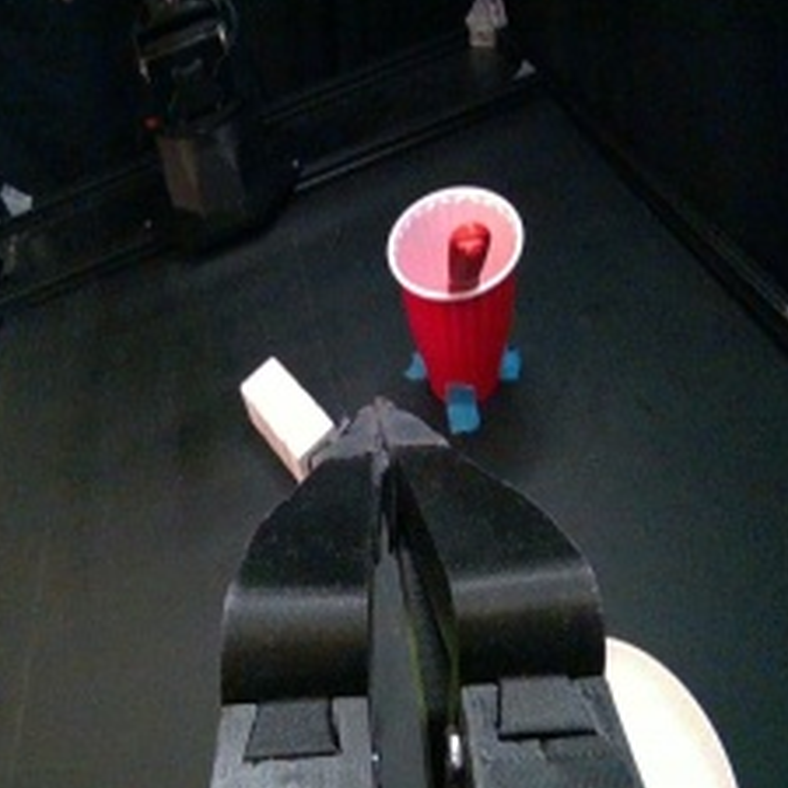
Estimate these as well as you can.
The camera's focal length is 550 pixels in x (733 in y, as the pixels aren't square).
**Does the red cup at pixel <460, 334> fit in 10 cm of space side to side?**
yes

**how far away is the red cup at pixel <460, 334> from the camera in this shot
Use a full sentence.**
The red cup at pixel <460, 334> appears at a camera distance of 42.2 cm.

